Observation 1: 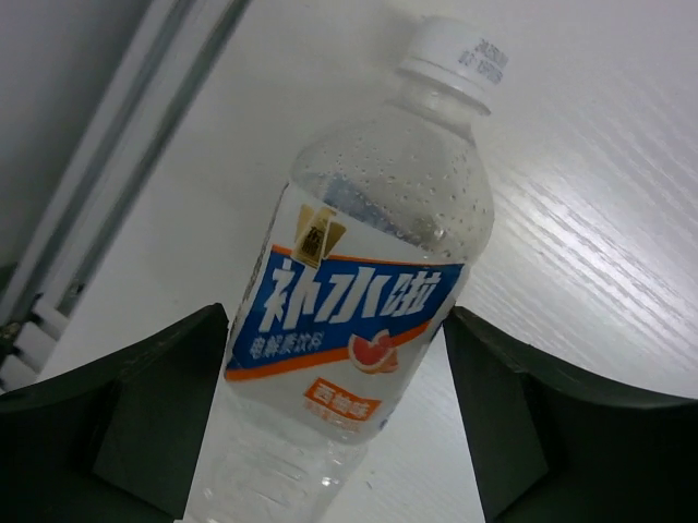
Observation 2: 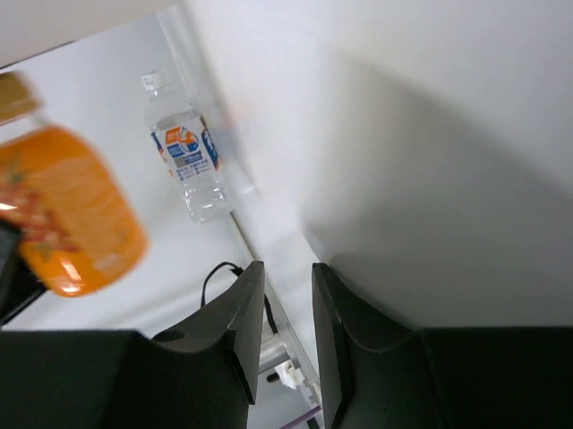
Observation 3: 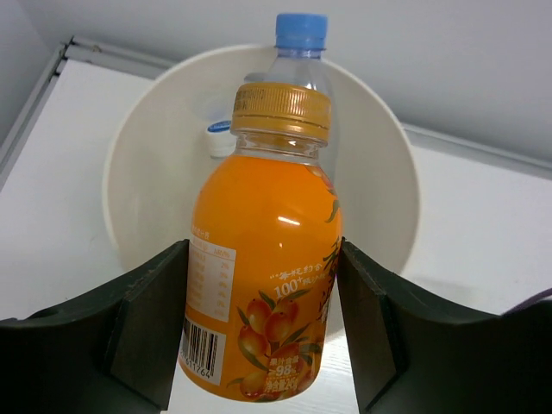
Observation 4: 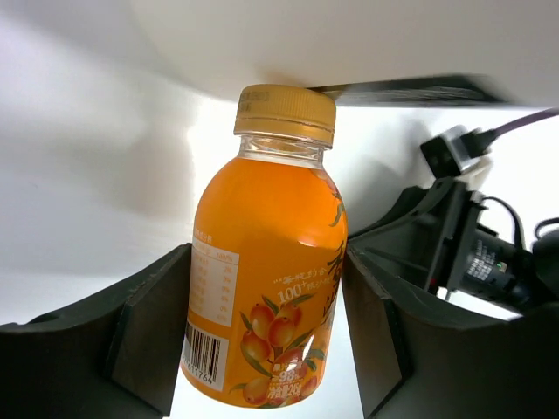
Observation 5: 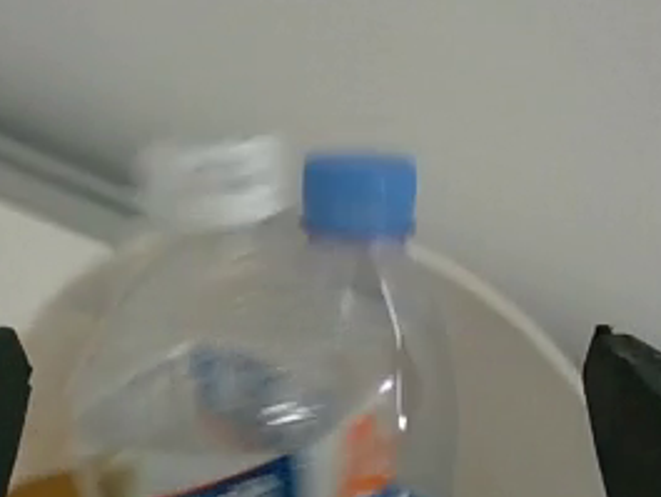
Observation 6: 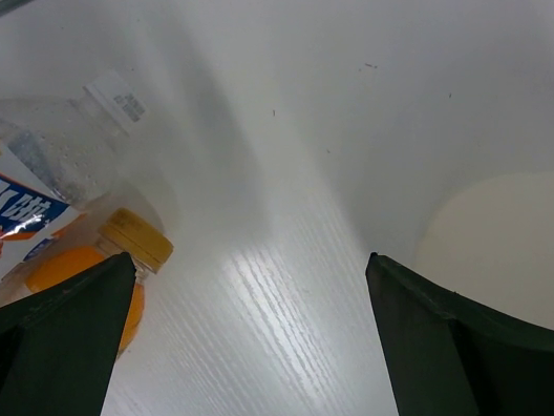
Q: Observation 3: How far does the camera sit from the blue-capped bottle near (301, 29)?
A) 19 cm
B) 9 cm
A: A) 19 cm
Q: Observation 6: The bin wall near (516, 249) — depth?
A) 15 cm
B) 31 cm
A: B) 31 cm
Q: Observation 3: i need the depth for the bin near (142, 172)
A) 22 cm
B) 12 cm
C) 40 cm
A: A) 22 cm
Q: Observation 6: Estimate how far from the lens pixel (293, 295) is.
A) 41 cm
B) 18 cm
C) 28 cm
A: C) 28 cm
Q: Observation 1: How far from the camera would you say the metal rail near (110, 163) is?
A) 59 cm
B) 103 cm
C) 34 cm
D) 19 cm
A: D) 19 cm
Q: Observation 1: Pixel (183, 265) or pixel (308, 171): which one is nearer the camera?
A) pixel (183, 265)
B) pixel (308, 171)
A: B) pixel (308, 171)
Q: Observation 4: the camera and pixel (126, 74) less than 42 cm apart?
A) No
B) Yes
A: B) Yes
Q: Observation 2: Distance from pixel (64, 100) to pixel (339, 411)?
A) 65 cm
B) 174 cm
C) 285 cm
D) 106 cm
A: A) 65 cm
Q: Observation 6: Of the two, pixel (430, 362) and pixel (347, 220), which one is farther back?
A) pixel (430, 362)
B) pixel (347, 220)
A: B) pixel (347, 220)
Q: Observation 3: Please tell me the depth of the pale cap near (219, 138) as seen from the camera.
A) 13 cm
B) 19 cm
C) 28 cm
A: C) 28 cm
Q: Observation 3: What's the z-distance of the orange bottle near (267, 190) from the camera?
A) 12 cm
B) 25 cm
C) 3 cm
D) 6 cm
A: A) 12 cm
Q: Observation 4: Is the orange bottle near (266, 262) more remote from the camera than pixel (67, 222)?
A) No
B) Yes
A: A) No
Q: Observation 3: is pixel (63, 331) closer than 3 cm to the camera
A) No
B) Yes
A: A) No
